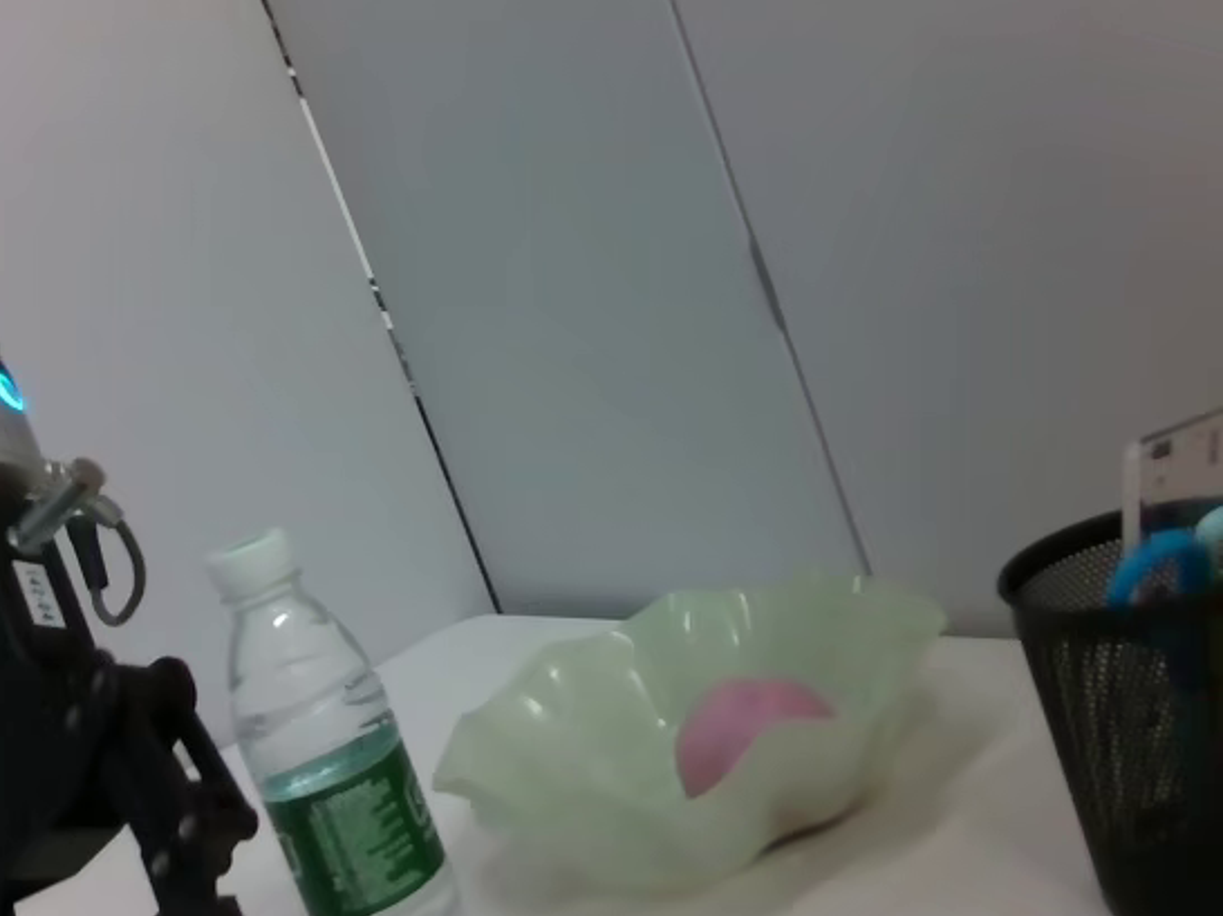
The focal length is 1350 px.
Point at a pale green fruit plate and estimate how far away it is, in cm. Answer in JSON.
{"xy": [720, 737], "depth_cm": 51.5}
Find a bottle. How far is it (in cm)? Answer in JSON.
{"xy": [330, 796], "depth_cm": 51.6}
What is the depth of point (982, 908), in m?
0.43
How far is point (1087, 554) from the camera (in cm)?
42.7
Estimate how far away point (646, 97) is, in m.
0.70
